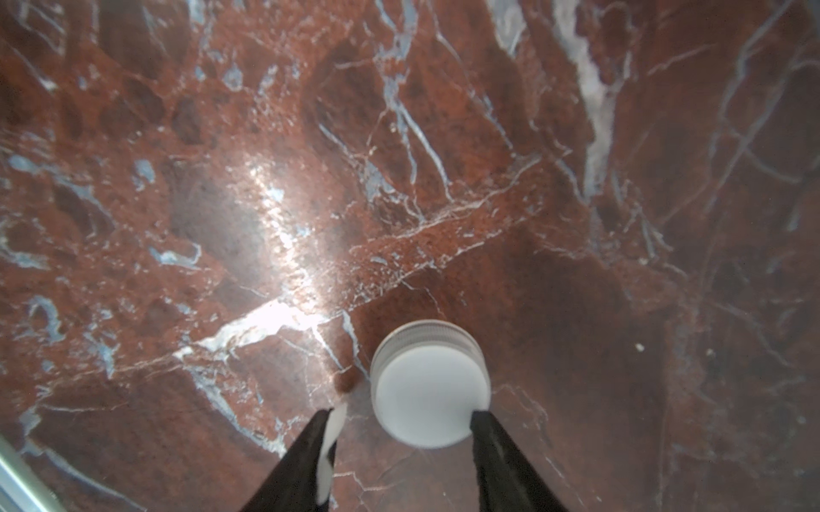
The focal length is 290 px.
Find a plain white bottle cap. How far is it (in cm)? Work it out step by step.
Location: (428, 368)
Opposite edges: (371, 384), (490, 384)
Apparent size = 490 − 371 = 119 px
True size ≈ 3.7 cm
Distance from the camera = focal length × true size / apparent size = 290 × 3.7 / 119 = 9.0 cm
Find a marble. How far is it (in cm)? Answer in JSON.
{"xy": [283, 176], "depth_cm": 8.5}
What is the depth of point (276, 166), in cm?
8.4
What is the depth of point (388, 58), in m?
0.077
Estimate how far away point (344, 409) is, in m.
0.109
